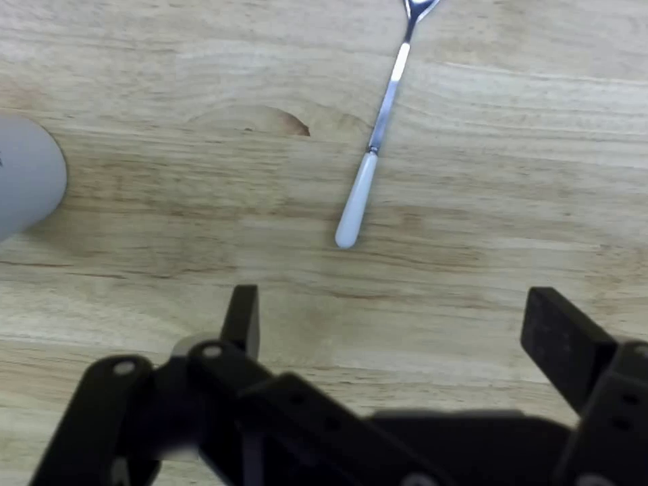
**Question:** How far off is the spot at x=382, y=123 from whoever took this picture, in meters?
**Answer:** 0.304 metres

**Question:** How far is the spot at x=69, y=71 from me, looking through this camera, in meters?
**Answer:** 0.289 metres

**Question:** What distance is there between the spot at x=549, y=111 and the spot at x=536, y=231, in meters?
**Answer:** 0.075 metres

